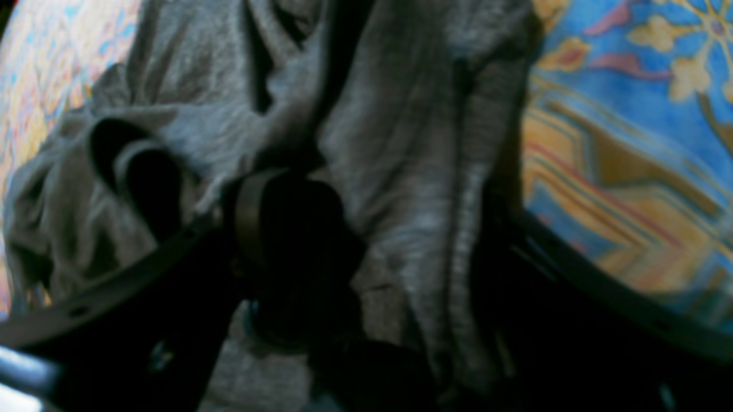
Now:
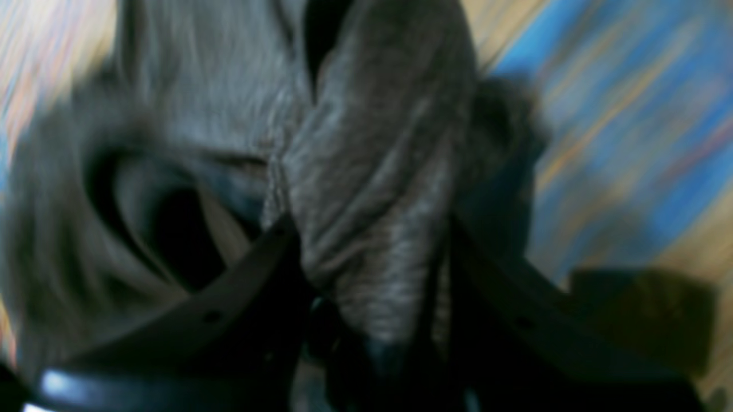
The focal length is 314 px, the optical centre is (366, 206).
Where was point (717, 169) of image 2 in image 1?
out of view
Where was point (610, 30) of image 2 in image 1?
out of view
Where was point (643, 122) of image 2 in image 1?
out of view
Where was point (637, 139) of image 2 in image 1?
out of view
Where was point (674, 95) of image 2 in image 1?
out of view
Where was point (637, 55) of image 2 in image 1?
out of view
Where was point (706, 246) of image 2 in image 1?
out of view
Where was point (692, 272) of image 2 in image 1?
out of view
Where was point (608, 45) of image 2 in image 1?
out of view
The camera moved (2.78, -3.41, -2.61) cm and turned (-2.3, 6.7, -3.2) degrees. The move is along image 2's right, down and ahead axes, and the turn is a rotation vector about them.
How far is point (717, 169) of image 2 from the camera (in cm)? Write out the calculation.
Same point in image 1: out of view, so can't triangulate
Estimated depth ≈ 11.0 cm
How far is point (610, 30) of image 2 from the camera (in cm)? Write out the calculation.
Same point in image 1: out of view, so can't triangulate
Estimated depth ≈ 12.3 cm
